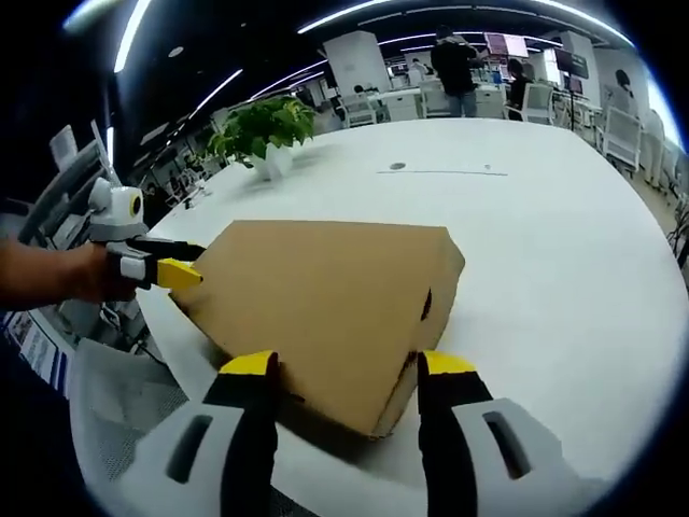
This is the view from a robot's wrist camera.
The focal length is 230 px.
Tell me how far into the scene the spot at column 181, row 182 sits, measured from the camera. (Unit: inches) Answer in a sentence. Looking through the camera, the spot at column 181, row 182 is about 185.8 inches away.
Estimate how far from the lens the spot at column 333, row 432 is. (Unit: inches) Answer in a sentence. From the lens, the spot at column 333, row 432 is about 6.1 inches away.
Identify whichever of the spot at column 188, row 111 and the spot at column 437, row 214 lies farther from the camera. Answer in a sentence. Of the pair the spot at column 188, row 111 and the spot at column 437, row 214, the one farther out is the spot at column 188, row 111.
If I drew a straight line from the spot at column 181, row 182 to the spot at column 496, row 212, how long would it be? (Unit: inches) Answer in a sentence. From the spot at column 181, row 182 to the spot at column 496, row 212 it is 263.3 inches.
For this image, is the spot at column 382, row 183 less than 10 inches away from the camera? no
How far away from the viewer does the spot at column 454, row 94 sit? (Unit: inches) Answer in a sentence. In camera coordinates, the spot at column 454, row 94 has a depth of 73.7 inches.
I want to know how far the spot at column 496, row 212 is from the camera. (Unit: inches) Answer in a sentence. The estimated depth of the spot at column 496, row 212 from the camera is 11.4 inches.
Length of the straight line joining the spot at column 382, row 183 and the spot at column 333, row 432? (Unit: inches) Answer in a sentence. The distance separating the spot at column 382, row 183 and the spot at column 333, row 432 is roughly 17.5 inches.
